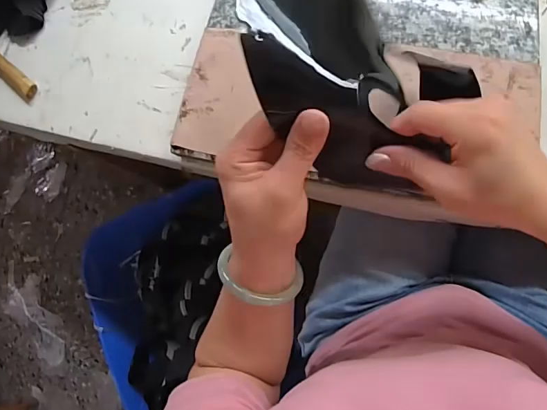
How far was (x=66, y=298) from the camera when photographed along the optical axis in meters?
1.436

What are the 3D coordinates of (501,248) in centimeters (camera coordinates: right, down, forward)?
(29.0, 6.5, 49.5)

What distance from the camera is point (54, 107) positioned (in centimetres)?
57.8

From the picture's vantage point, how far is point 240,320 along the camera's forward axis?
0.343m

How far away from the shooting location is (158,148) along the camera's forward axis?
0.507 meters

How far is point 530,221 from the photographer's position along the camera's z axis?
0.224 m

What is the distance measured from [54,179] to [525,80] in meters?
1.577

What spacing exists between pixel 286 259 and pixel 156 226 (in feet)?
2.653

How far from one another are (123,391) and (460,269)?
2.969 ft

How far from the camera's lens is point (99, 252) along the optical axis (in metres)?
1.090

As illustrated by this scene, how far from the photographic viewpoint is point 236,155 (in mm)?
270

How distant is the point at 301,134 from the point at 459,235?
1.082 feet

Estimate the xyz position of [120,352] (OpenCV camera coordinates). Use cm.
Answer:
(-40.6, 40.2, 104.0)

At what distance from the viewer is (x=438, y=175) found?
24.6cm

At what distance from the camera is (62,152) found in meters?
1.491

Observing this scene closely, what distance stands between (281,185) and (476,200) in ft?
0.388

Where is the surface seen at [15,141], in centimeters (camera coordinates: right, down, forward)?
(-116.8, -23.4, 166.3)
